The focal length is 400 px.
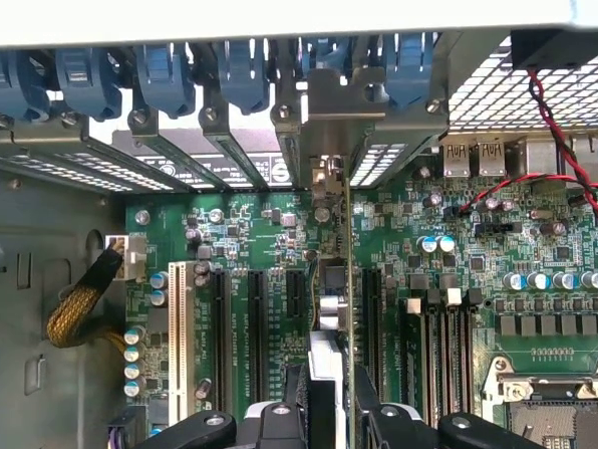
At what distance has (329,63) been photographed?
0.102 m

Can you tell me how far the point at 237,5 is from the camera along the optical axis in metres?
0.068

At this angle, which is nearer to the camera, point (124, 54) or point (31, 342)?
point (124, 54)

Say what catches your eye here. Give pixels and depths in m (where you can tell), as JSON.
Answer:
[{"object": "blue latches", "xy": [241, 74], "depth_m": 0.097}, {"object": "braided yellow cable", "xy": [76, 316]}, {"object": "gpu", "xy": [348, 286]}, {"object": "motherboard", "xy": [457, 275], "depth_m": 0.213}]

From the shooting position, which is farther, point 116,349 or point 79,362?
point 116,349

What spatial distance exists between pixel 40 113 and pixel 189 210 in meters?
0.117

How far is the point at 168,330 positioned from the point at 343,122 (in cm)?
15.9

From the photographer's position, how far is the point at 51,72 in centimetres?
10.6

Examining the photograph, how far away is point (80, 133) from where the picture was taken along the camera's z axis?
112 mm

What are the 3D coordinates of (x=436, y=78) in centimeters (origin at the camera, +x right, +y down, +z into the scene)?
(3.8, -4.0, 10.9)

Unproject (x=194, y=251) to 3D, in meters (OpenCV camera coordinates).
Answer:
(-0.058, 0.015, 0.219)

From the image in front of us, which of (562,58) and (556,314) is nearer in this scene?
(562,58)

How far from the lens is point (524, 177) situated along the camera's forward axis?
6.54 inches

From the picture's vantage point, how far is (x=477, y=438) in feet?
0.303

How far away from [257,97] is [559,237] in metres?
0.192

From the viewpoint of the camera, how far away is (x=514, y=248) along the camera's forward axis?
213mm

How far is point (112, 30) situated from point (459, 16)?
60mm

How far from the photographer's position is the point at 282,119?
110 millimetres
